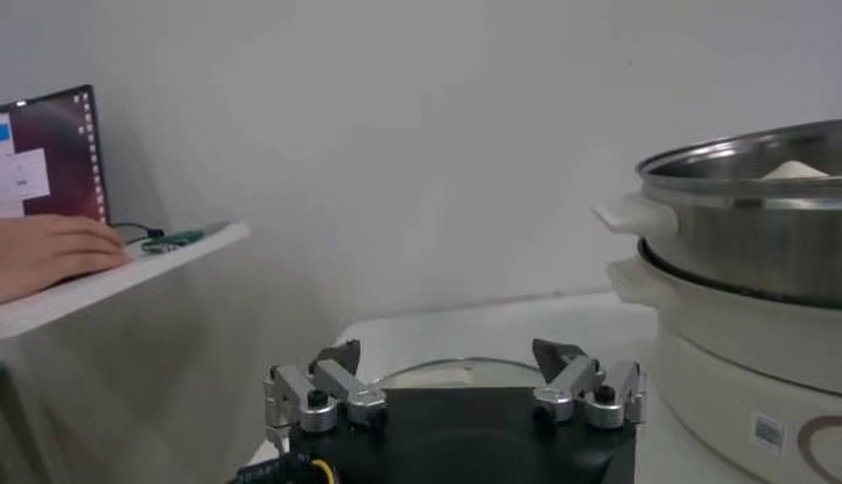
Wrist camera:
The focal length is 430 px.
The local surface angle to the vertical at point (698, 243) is 4 degrees.
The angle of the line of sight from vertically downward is 77 degrees.
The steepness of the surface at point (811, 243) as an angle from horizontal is 86 degrees.
